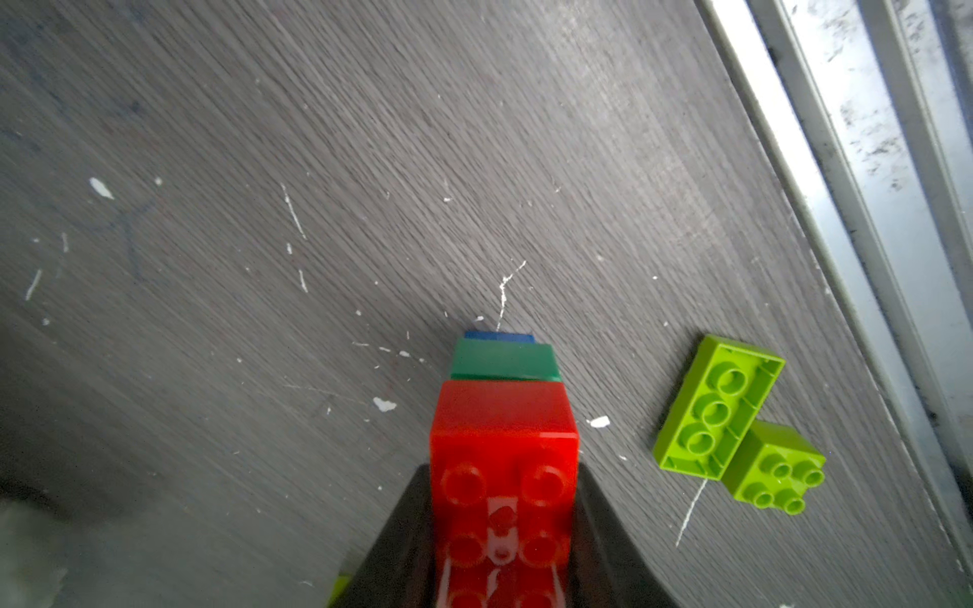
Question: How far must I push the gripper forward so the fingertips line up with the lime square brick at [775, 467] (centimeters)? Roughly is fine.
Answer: 4

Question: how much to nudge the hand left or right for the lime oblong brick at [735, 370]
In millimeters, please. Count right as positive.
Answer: +108

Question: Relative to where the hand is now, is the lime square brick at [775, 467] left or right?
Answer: right

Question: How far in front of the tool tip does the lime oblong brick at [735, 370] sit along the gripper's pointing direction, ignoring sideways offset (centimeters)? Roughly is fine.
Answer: 6

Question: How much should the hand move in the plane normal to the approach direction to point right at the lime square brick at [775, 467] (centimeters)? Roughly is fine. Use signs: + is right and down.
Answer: [+12, +5]

